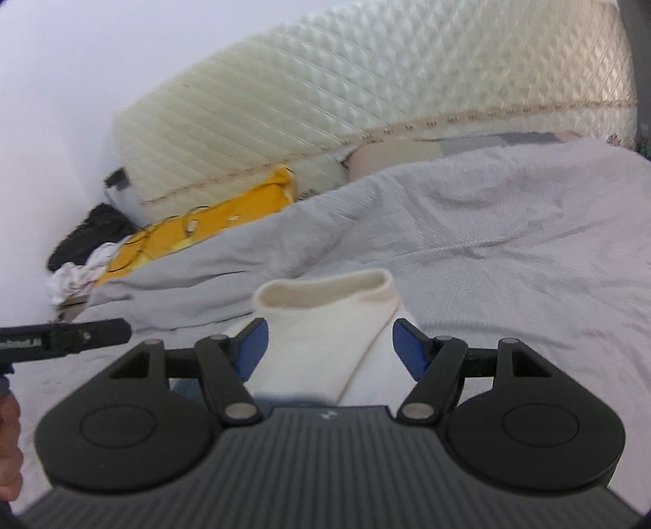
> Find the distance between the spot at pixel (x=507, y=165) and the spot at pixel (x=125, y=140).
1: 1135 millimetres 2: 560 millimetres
1
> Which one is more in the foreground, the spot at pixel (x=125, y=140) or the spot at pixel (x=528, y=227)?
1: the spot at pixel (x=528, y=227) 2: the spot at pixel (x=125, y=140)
1
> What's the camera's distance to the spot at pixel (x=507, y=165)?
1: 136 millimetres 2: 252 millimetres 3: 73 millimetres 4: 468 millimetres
4
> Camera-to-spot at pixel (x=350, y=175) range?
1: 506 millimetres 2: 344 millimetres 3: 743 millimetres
3
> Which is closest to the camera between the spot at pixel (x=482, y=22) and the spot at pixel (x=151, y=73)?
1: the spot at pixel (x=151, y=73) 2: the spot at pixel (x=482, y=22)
2
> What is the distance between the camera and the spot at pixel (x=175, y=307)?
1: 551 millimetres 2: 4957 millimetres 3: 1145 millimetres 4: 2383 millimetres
1
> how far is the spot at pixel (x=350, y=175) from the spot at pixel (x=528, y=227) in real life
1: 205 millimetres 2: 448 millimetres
2
